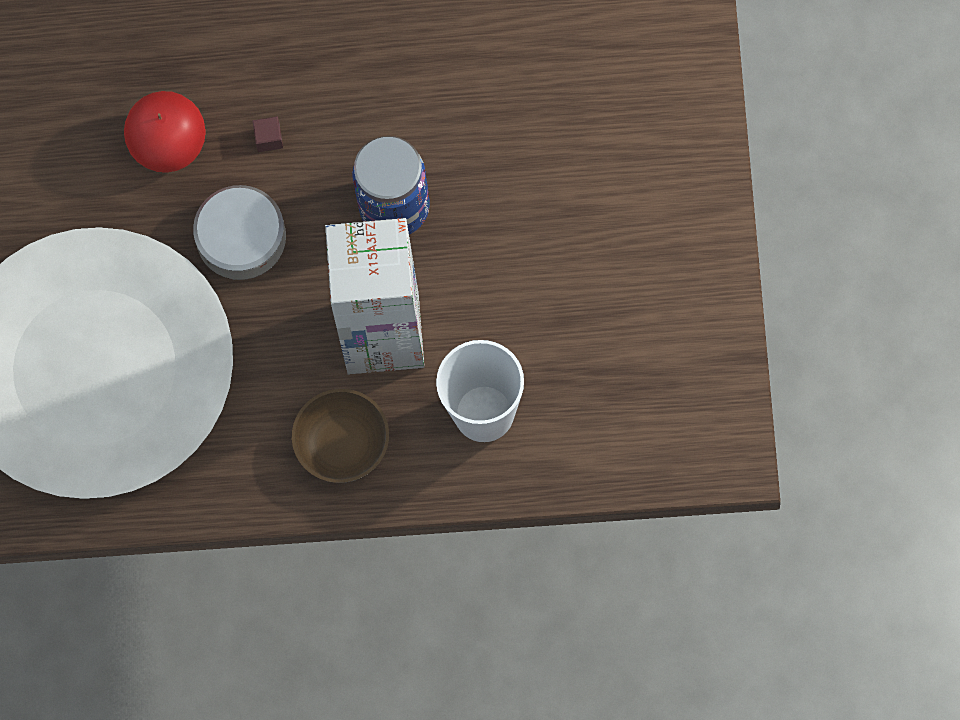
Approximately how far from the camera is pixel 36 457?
11.534ft

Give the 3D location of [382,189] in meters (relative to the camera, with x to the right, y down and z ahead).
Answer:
(-0.089, -0.156, 3.479)

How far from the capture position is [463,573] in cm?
439.8

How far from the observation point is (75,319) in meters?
3.563

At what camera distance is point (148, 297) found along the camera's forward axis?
356.5 centimetres

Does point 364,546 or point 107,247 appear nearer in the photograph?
point 107,247

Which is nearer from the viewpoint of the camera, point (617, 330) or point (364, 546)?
point (617, 330)

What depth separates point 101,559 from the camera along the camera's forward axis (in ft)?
14.499

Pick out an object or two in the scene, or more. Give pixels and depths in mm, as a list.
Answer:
- bowl (340, 435): 3520 mm
- jar (391, 182): 3480 mm

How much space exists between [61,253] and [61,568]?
91.9 cm

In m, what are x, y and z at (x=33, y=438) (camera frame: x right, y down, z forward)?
(-0.415, 0.073, 3.526)

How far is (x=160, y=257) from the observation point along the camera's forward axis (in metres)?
3.563

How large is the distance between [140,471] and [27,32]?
0.463m

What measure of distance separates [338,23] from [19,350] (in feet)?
1.449

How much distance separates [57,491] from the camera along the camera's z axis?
349.5 centimetres

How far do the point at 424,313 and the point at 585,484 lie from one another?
0.738ft

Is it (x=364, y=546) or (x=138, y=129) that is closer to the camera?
(x=138, y=129)

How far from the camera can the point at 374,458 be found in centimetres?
350.2
